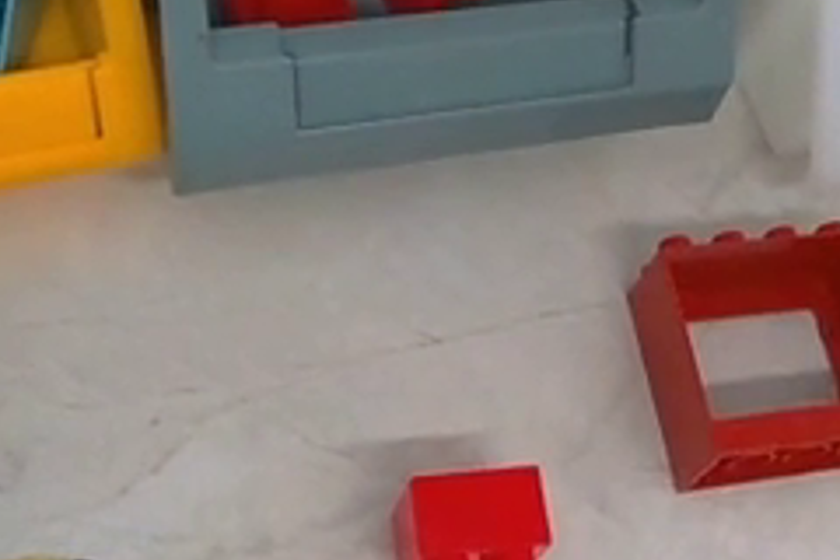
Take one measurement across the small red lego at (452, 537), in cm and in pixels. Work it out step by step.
Physical span ≈ 3.5 cm
Edges: (398, 543), (547, 527)
Apparent span = √((547 − 398)² + (543 − 527)²) = 150 px
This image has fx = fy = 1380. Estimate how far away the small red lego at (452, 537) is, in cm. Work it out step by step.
Depth = focal length × physical span ÷ apparent span = 1380 × 3.5 ÷ 150 = 32.2 cm
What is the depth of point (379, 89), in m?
0.349
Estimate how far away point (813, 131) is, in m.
0.383
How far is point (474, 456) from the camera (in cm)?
35.6
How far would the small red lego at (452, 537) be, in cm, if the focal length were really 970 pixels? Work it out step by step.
Depth = focal length × physical span ÷ apparent span = 970 × 3.5 ÷ 150 = 22.6 cm
